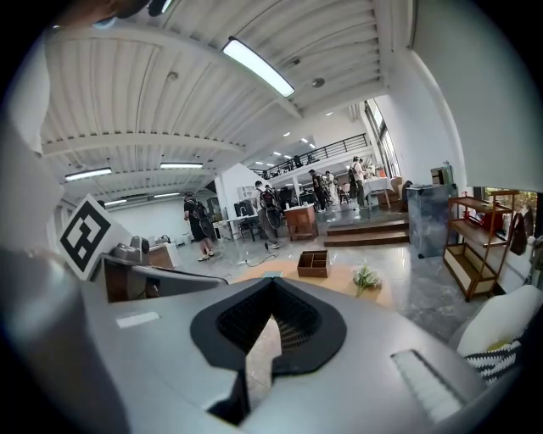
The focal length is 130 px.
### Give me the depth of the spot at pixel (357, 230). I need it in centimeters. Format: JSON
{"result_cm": 201}

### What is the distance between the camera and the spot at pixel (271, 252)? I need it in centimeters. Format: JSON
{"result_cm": 250}

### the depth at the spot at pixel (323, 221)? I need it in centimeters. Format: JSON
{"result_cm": 304}

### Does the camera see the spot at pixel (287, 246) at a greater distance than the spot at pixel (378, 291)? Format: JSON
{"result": true}

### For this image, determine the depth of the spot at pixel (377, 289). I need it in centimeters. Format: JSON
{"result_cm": 46}

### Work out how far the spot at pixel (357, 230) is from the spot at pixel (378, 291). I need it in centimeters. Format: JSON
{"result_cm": 184}

